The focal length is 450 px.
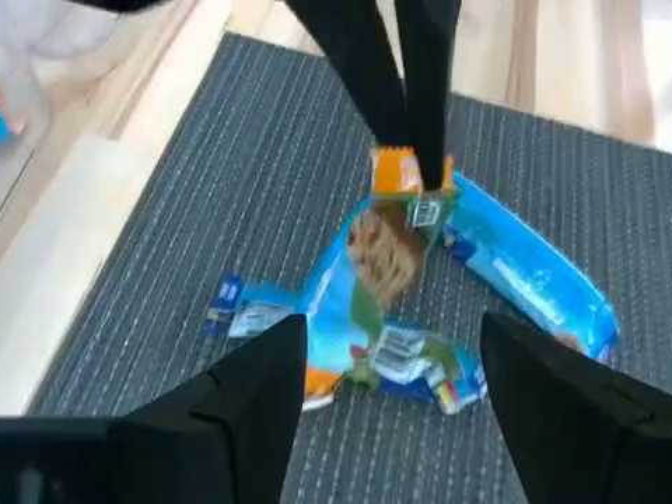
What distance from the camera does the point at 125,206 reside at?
0.796 ft

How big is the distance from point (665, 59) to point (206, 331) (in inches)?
15.61

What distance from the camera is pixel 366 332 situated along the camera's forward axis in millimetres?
145

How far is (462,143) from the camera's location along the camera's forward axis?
285 millimetres

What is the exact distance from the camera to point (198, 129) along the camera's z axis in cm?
26.9

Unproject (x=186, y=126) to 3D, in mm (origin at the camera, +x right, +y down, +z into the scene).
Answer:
(-87, -73, 269)

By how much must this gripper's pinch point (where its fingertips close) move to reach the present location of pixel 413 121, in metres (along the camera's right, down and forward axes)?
(0.004, -0.052, 0.002)

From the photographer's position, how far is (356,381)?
21.1 cm

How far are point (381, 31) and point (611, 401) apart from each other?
89 millimetres

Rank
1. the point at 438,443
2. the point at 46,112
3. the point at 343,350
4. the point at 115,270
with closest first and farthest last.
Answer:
the point at 343,350 → the point at 438,443 → the point at 115,270 → the point at 46,112

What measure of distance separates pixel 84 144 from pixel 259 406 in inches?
9.48

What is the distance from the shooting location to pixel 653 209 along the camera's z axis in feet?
0.909

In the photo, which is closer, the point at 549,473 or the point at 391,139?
the point at 549,473

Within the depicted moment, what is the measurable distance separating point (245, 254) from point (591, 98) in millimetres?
268

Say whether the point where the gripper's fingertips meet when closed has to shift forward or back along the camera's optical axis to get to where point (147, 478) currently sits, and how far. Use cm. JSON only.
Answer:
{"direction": "back", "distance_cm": 6.8}

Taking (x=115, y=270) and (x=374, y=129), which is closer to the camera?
(x=374, y=129)

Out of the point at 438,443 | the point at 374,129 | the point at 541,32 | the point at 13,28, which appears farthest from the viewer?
the point at 541,32

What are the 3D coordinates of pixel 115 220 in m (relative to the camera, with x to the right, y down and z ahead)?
(-0.113, -0.016, 0.238)

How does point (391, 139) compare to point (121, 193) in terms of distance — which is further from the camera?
point (121, 193)

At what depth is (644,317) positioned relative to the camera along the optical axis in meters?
0.243

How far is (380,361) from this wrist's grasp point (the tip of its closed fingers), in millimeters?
99

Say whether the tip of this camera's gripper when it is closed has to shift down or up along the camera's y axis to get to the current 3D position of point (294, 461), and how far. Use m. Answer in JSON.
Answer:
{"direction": "down", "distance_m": 0.070}

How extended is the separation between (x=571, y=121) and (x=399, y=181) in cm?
25.1

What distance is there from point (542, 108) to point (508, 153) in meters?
0.053

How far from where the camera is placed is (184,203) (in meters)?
0.246

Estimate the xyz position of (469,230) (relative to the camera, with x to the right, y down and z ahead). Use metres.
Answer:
(0.071, -0.011, 0.238)

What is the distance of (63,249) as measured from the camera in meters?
0.229
